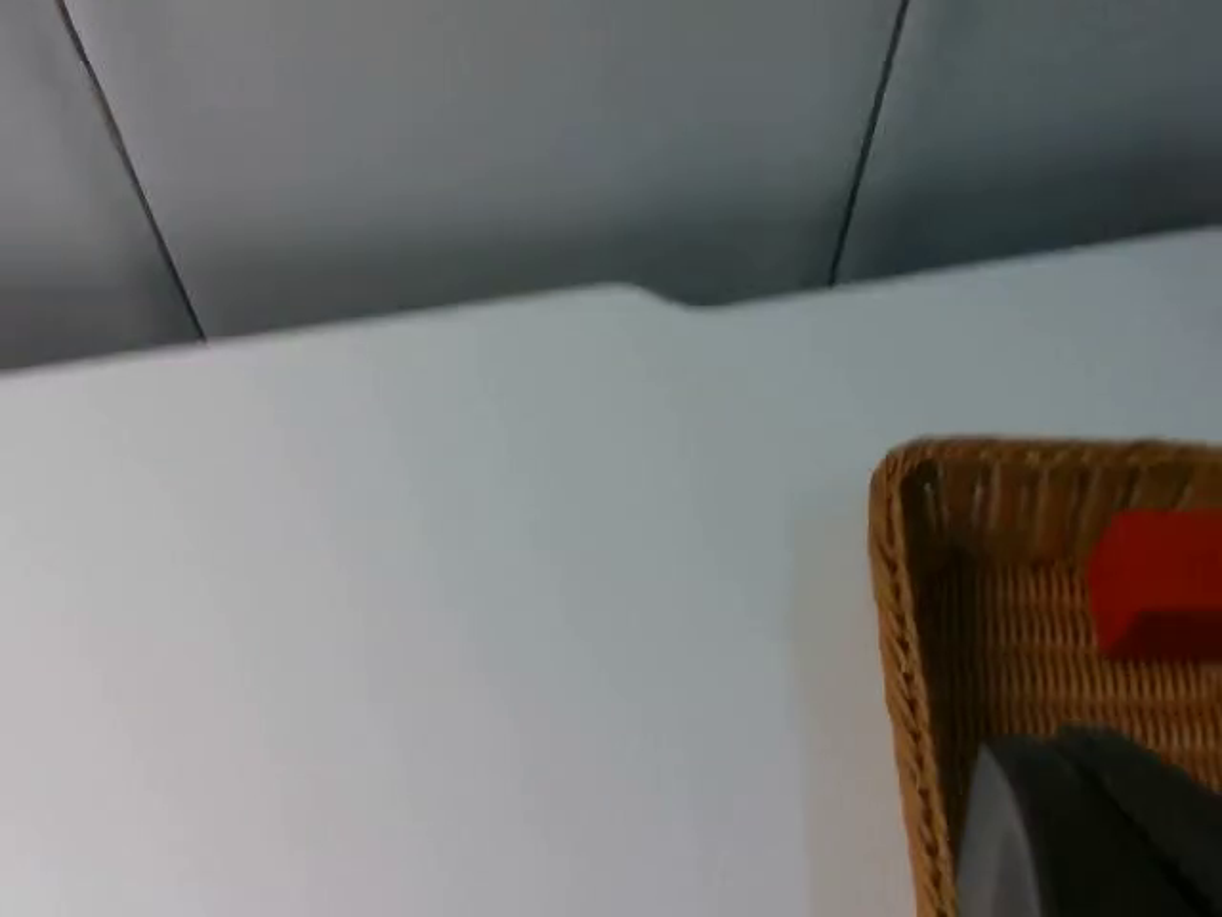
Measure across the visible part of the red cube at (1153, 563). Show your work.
True size ≈ 6.9 cm
Opposite edges: (1153, 511), (1153, 660)
Size in the image = 660 - 511 = 149 px
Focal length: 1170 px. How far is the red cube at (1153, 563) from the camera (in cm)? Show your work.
Depth = focal length * true size / size in the image = 1170 * 6.9 / 149 = 54.2 cm
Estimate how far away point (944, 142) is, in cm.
68.2
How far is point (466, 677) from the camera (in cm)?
56.6
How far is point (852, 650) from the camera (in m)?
0.573
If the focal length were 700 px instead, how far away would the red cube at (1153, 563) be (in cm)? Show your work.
Depth = focal length * true size / size in the image = 700 * 6.9 / 149 = 32.4 cm
